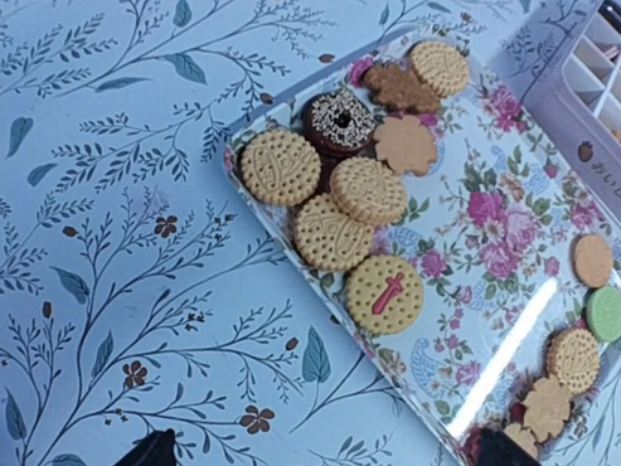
Q: Suppose someone pokes the floral tray near (499, 195) so it slides left in the picture; does it go toward the centre or away from the centre of the frame?
A: toward the centre
Q: If the gripper needs to reach the brown cookie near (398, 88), does it go right or left from the camera's viewpoint?
A: right
